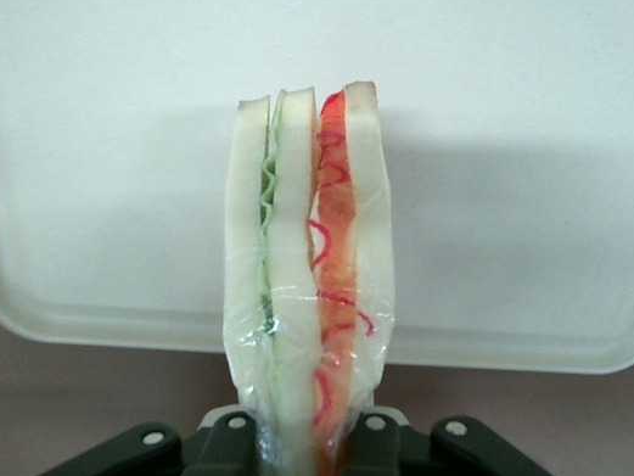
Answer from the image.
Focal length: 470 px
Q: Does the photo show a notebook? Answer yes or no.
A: No
Q: Locate a sandwich and estimate the distance from the camera (inches). It may not be in the frame, in which case answer 'none'.
A: <309, 290>, 4.6 inches
Q: Locate the tray and estimate the distance from the camera (inches). It may not be in the frame, in which case answer 'none'.
A: <536, 179>, 9.4 inches
